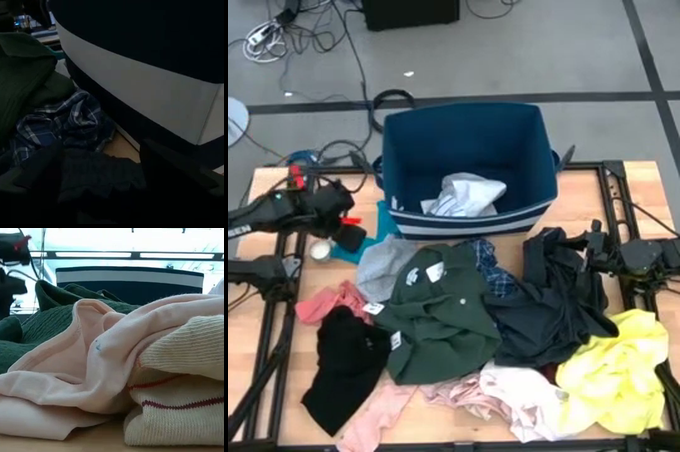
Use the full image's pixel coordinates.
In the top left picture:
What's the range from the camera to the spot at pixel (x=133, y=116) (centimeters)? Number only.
24.9

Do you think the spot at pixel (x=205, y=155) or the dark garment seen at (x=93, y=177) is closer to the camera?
dark garment seen at (x=93, y=177)

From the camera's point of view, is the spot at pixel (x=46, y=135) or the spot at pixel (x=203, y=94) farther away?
spot at pixel (x=46, y=135)

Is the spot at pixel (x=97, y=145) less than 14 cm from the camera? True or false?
False.

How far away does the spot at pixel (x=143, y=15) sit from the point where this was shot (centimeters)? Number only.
15.7

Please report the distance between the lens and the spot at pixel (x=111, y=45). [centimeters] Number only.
20.9

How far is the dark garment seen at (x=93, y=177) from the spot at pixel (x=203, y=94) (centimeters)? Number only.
10.2

